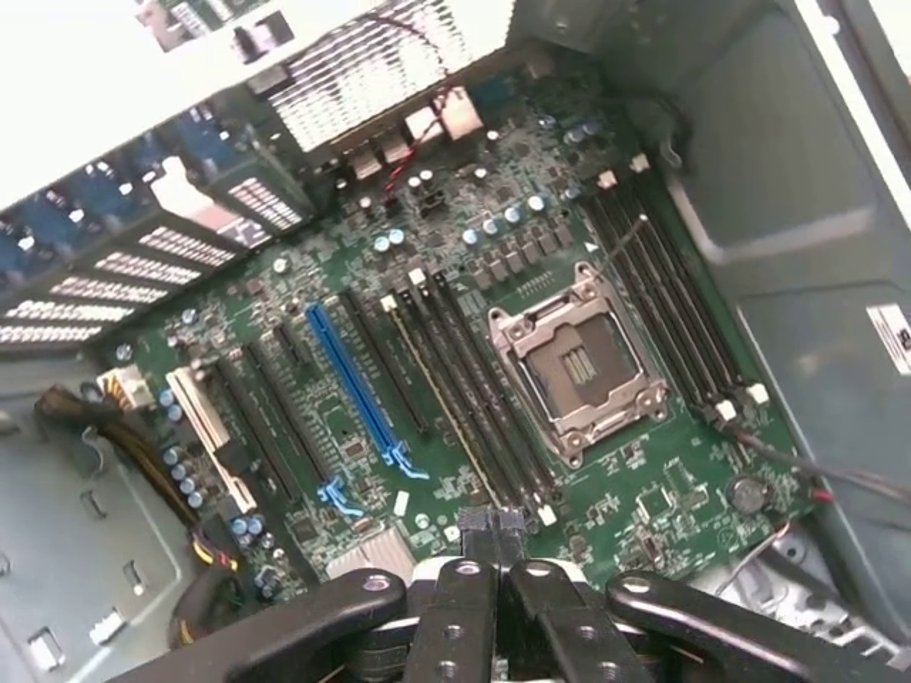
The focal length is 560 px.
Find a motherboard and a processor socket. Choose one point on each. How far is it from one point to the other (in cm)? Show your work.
Motherboard: at (501, 327), depth ≈ 31.6 cm
Processor socket: at (577, 362), depth ≈ 32.0 cm
Offset in the image plane ≈ 4.7 cm
Depth offset = 32.0 − 31.6 = 0.4 cm
Total distance = √(offset in the image plane² + depth offset²) = √(4.7² + 0.4²) = 4.7 cm
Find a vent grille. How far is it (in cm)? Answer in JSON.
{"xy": [372, 64], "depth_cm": 22.8}
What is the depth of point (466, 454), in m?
0.320
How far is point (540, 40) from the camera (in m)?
0.290
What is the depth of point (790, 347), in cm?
28.8
